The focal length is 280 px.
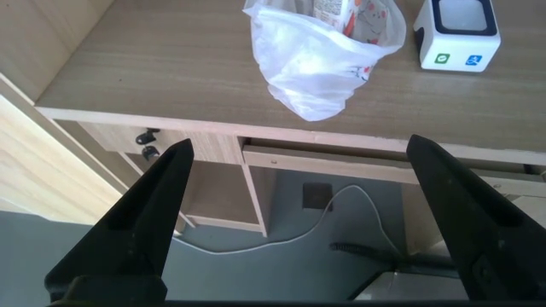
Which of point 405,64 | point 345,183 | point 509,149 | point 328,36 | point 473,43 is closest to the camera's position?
point 328,36

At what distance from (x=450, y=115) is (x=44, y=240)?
142.7 cm

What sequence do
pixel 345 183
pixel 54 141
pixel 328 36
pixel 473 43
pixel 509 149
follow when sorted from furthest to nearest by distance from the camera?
pixel 345 183
pixel 54 141
pixel 473 43
pixel 509 149
pixel 328 36

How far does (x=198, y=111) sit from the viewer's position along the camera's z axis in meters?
0.426

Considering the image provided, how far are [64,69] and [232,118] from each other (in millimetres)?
337

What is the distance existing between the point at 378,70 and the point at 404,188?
2.521 ft

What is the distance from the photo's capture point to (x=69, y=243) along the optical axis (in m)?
1.098

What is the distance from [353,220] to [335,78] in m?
0.809

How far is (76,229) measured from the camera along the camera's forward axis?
3.681ft

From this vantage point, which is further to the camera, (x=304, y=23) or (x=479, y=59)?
(x=479, y=59)

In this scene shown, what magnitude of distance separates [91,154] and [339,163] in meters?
0.513

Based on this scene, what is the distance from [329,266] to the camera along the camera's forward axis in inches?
39.22

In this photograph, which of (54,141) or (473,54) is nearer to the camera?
(473,54)

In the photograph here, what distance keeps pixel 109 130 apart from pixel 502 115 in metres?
0.643

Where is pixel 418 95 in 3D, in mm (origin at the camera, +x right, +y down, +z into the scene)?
(224, -100, 430)

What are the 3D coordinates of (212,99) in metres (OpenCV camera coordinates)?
(-0.097, -0.096, 0.437)

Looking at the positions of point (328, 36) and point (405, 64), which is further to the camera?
point (405, 64)

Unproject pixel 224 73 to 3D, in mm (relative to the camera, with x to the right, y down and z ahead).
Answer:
(-84, -146, 468)

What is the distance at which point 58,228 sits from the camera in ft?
3.690

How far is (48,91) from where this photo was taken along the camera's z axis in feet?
1.518

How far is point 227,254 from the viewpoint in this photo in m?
1.033

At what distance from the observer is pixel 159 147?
1.687 feet

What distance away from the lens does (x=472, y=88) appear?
0.435 m
